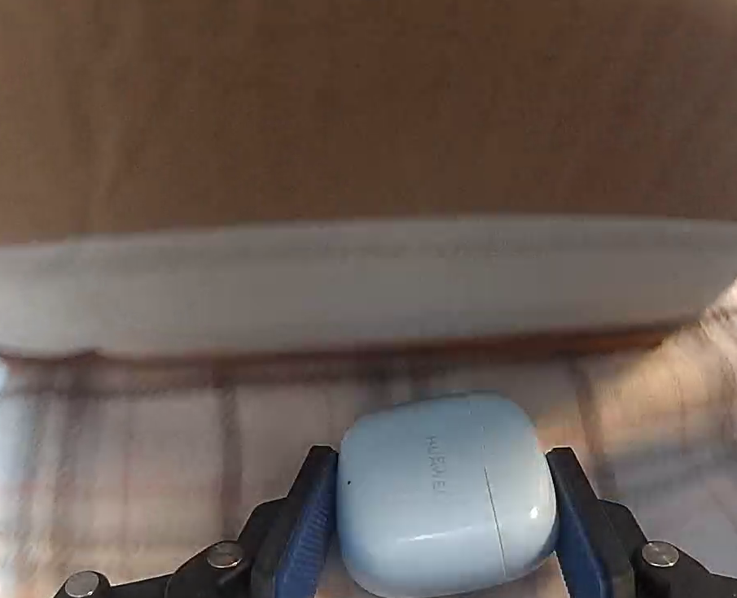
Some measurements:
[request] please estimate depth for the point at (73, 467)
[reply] It's roughly 10.9 centimeters from the lens.
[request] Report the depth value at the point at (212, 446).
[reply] Maybe 12.0 centimeters.
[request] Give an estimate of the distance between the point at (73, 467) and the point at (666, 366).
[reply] It comes to 16.7 centimeters.
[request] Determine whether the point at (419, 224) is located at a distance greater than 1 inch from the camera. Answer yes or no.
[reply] Yes.
